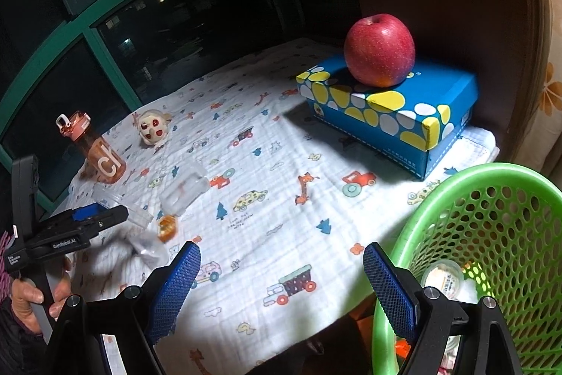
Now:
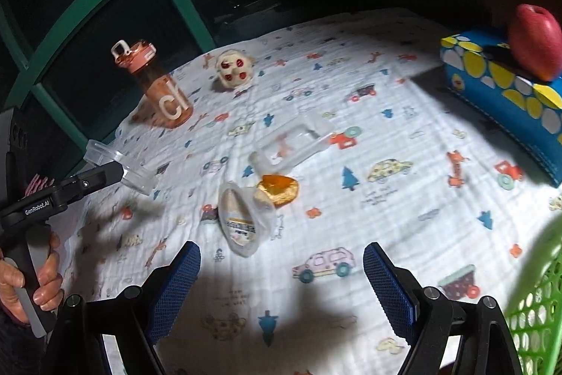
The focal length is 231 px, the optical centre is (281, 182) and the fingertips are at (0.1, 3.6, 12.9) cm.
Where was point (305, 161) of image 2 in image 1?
[194, 202]
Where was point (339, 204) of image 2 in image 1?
[213, 231]
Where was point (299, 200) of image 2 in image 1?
[188, 232]
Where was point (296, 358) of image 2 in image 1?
[189, 341]
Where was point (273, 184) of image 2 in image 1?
[163, 224]
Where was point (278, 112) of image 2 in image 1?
[182, 163]
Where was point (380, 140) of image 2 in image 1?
[247, 176]
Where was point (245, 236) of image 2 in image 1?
[155, 262]
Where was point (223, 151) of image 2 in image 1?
[145, 201]
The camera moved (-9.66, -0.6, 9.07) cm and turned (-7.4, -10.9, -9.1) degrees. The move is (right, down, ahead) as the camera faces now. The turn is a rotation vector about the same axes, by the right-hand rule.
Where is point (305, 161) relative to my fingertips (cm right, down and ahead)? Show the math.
In image 1: (194, 202)
Lens distortion: too large to triangulate
Estimated depth: about 27.1 cm
Right of the camera = (x - centre x) * depth / focal length = (305 - 281) * 27.1 / 231 = 2.8 cm
Down from the camera = (y - centre y) * depth / focal length = (161 - 182) * 27.1 / 231 = -2.5 cm
Offset = (right, down, depth) - fingertips = (2.8, -2.5, 27.1) - (0.1, 3.6, 12.9) = (2.7, -6.1, 14.2) cm
Between the fingers? no
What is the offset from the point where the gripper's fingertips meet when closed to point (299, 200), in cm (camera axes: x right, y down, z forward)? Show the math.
In image 1: (188, 232)
Lens distortion: too large to triangulate
Estimated depth: about 24.0 cm
Right of the camera = (x - centre x) * depth / focal length = (299 - 281) * 24.0 / 231 = 1.9 cm
Down from the camera = (y - centre y) * depth / focal length = (200 - 182) * 24.0 / 231 = 1.9 cm
Offset = (right, down, depth) - fingertips = (1.9, 1.9, 24.0) - (0.1, 3.6, 12.9) = (1.8, -1.7, 11.1) cm
Between the fingers? no
